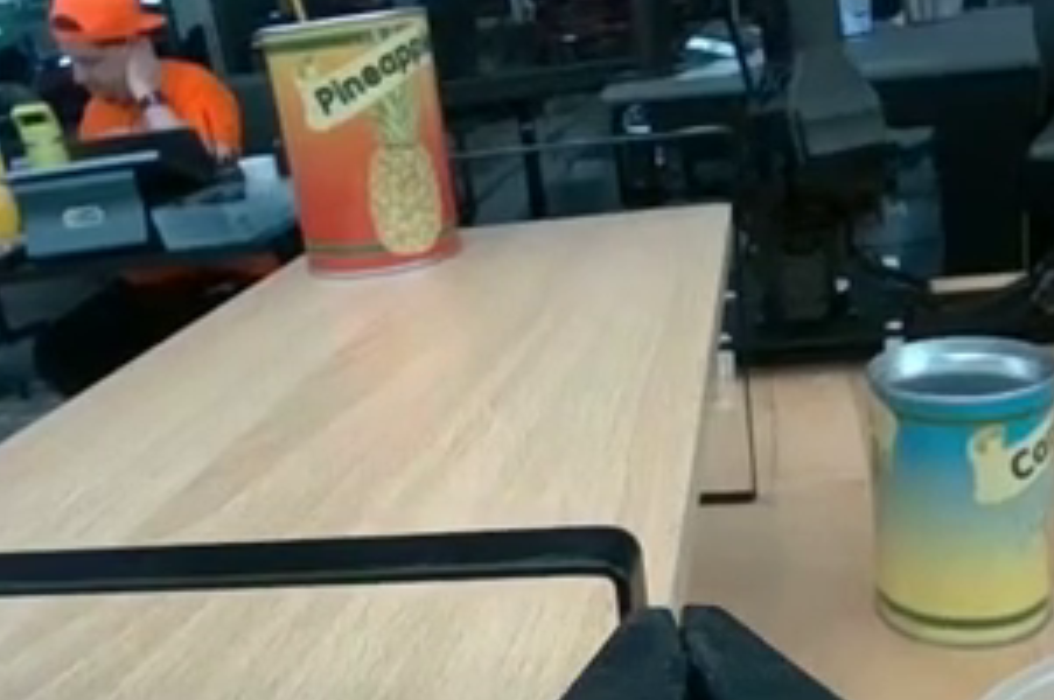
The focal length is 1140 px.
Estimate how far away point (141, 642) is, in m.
0.19
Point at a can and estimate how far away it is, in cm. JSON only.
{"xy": [961, 407], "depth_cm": 39.0}
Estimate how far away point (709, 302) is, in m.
0.36
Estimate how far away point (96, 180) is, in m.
1.99
